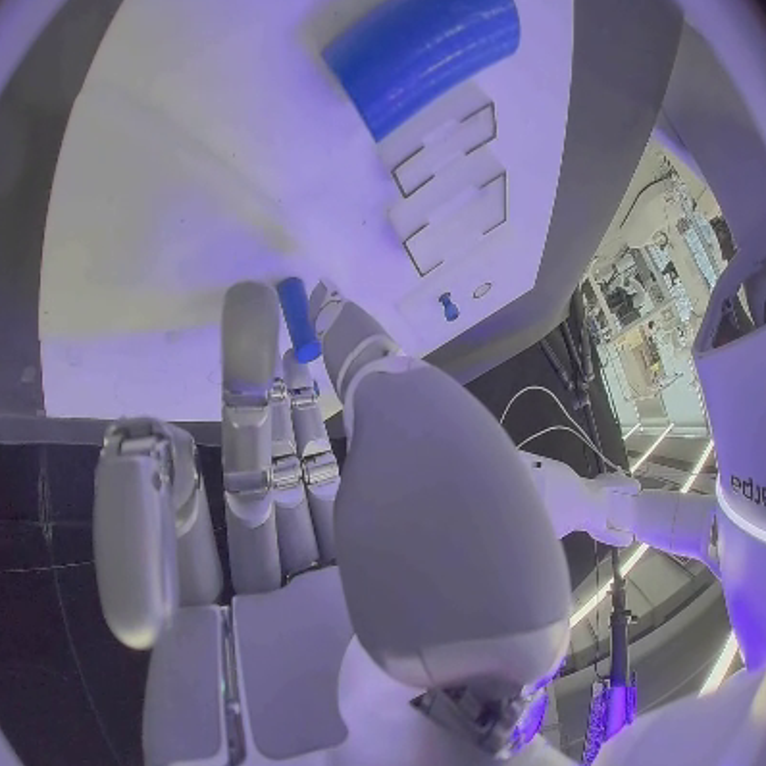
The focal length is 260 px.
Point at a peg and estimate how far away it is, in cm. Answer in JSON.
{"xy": [297, 320], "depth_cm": 13.0}
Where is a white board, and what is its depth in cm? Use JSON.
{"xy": [204, 201], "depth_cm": 8.6}
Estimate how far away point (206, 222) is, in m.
0.094
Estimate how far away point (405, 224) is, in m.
0.125
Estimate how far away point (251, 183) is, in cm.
9.0
